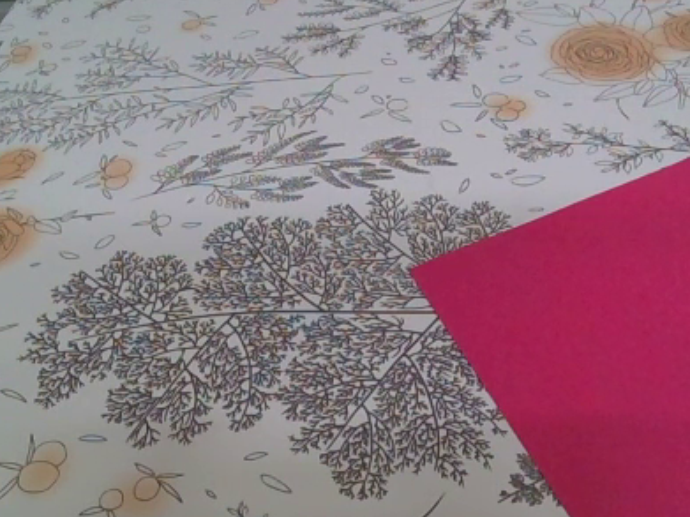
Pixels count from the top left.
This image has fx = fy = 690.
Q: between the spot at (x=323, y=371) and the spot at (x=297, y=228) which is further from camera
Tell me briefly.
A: Probably the spot at (x=297, y=228).
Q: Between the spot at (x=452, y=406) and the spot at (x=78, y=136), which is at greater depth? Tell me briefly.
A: The spot at (x=78, y=136).
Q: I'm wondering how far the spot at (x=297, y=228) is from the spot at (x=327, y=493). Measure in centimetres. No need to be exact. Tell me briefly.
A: 9 centimeters
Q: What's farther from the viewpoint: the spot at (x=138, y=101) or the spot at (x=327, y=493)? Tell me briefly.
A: the spot at (x=138, y=101)
